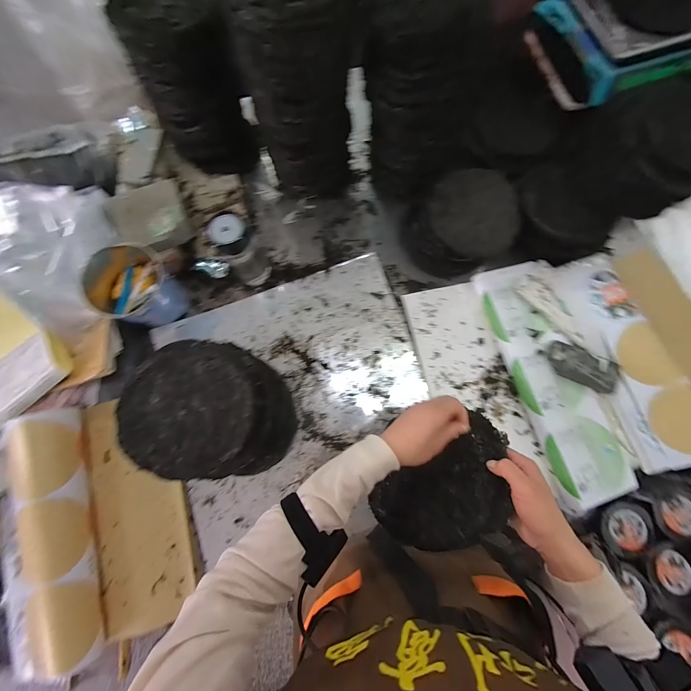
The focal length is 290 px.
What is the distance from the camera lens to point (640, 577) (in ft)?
3.603

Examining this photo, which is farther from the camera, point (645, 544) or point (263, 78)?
point (645, 544)

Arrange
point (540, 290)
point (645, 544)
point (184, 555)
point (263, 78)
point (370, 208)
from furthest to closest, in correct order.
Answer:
point (645, 544)
point (370, 208)
point (540, 290)
point (184, 555)
point (263, 78)

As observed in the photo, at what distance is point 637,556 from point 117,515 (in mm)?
1725

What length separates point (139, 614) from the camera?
0.538 metres

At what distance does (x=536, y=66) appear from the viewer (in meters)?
0.774

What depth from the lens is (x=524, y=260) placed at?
684 mm

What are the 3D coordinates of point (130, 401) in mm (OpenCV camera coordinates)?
(-317, 82, 430)

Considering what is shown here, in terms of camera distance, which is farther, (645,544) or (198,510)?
(645,544)

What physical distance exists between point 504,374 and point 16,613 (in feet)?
3.359

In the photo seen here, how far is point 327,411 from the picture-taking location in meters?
0.632

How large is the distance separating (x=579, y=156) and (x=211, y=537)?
3.629 ft

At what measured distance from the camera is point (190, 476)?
17.05 inches

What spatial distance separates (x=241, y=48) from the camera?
0.483 meters

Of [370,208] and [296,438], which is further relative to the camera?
[370,208]

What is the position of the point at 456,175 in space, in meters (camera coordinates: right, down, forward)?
(0.240, -0.369, 0.633)

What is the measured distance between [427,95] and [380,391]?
0.552 m

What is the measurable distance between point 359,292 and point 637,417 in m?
0.629

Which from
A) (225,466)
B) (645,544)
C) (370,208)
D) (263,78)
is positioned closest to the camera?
(225,466)

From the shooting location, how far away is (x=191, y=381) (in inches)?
17.14

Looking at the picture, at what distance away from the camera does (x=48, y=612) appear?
0.511 metres

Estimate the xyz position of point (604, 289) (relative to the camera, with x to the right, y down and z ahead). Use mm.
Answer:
(568, -122, 641)

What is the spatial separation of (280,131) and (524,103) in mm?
654
